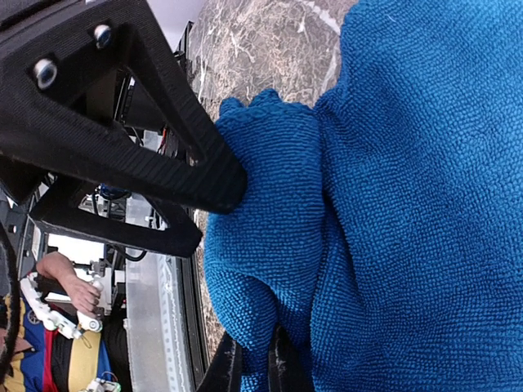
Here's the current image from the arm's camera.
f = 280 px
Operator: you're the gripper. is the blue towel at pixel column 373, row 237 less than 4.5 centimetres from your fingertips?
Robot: no
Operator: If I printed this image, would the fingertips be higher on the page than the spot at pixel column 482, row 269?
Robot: no
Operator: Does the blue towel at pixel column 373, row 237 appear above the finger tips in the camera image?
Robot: yes
